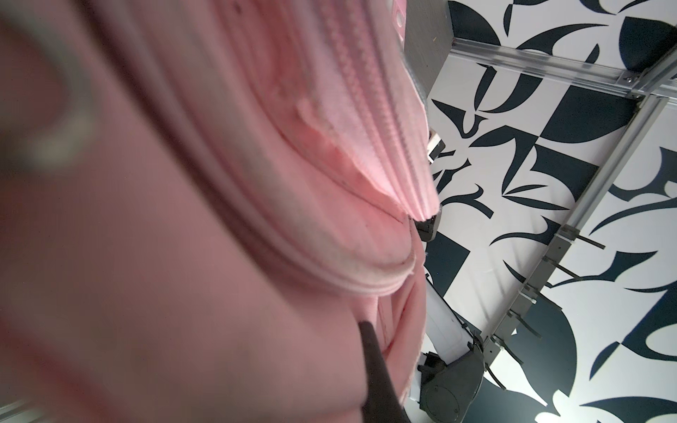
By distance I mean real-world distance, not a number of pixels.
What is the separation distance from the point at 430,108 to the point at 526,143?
0.27 meters

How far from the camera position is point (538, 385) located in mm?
576

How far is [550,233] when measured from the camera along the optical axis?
1.899 feet

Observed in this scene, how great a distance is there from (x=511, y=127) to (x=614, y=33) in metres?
0.23

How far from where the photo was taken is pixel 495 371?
61.9 centimetres

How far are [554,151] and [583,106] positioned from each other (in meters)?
0.11

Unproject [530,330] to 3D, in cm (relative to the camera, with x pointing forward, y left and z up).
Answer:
(58.0, -45.9, -28.9)

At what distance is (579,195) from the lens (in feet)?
1.82

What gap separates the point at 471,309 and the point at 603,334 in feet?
0.85

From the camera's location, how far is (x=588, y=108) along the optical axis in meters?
0.55

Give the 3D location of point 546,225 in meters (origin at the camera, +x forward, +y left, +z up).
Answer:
(0.584, -0.501, -0.048)

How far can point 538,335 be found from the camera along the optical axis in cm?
57.4

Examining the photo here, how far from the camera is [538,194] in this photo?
59.5 centimetres

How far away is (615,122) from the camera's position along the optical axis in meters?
0.53

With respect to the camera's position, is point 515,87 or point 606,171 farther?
point 515,87

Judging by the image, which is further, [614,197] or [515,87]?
[515,87]

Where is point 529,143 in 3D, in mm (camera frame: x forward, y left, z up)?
(609, -479, 146)

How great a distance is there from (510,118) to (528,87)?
79mm

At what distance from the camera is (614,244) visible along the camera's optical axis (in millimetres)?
523

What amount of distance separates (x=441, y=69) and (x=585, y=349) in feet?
2.51

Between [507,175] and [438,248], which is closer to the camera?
[507,175]
